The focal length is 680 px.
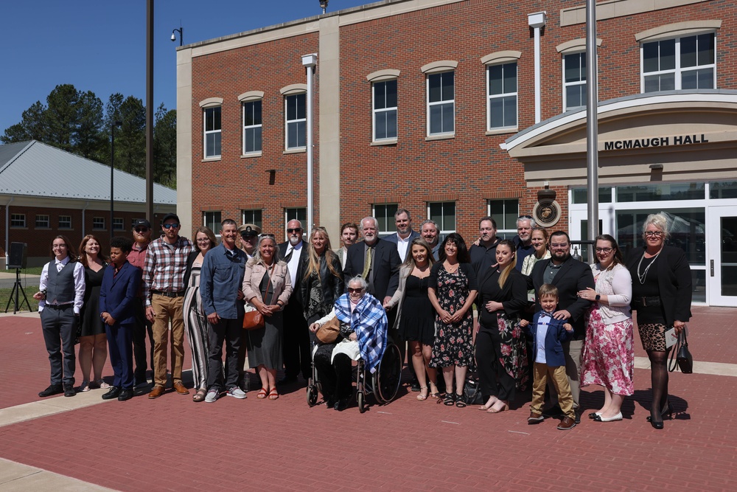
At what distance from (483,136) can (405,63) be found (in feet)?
11.4

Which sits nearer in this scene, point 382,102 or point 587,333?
point 587,333

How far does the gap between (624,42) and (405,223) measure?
12077 mm

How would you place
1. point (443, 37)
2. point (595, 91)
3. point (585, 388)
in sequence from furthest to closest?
1. point (443, 37)
2. point (595, 91)
3. point (585, 388)

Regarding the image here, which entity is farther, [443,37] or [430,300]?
[443,37]

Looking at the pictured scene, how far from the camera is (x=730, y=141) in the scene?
14.7 metres

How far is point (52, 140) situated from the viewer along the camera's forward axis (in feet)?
250

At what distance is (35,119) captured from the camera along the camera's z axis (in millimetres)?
77500

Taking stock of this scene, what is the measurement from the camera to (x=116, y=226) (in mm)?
47781

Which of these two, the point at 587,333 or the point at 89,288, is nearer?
the point at 587,333

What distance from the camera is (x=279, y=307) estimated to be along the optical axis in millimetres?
7930

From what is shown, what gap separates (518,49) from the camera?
19.0m

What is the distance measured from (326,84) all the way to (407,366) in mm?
14441

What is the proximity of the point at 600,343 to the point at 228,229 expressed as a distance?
430cm

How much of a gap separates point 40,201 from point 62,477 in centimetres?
4159

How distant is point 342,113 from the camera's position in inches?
868

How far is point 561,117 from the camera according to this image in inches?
656

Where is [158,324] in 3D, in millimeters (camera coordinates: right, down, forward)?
(-2514, 933, 8102)

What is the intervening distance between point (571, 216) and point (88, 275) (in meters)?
12.3

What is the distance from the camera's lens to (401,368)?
797 centimetres

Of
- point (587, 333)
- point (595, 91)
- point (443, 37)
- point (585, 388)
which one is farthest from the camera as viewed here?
point (443, 37)

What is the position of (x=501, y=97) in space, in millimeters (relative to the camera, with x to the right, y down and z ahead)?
(3811, -4243, 19422)

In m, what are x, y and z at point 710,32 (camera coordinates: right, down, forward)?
(8.49, -5.30, 16.86)
